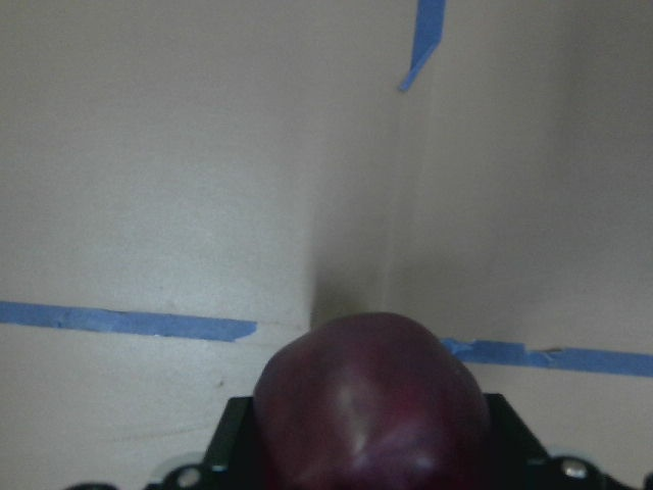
Q1. Which is farther out, point (427, 415) or point (37, 282)? Answer in a sentence.
A1. The more distant is point (37, 282).

Q2. distance camera point (18, 310)
Tell me briefly.
A2. Roughly 19.9 cm.

Q3. Which is further off, point (505, 459) or point (459, 136)? Answer in a sentence.
A3. Point (459, 136) is the farther one.

